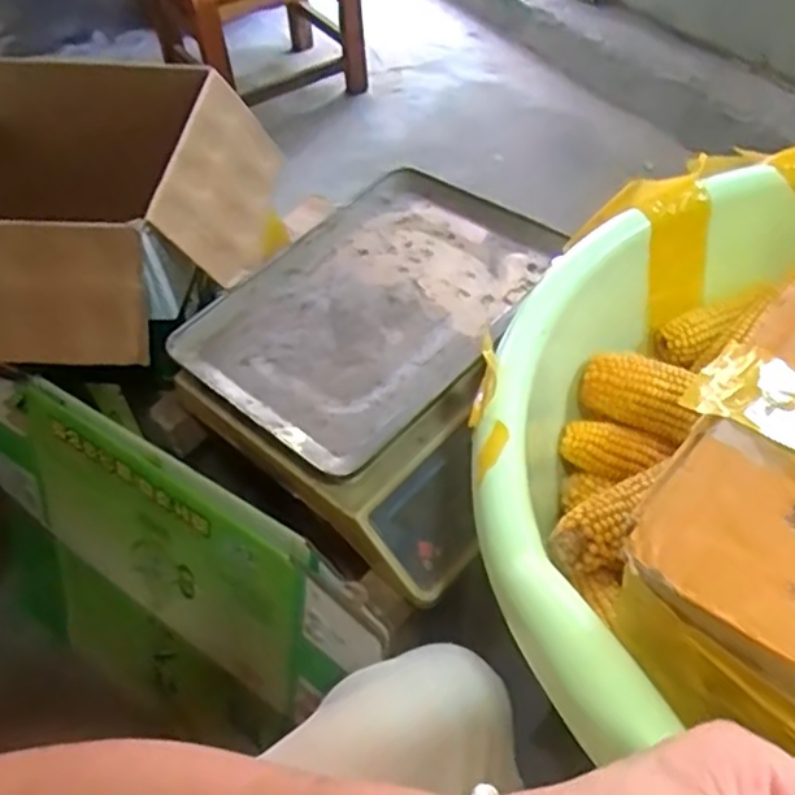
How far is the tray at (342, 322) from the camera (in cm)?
70.7
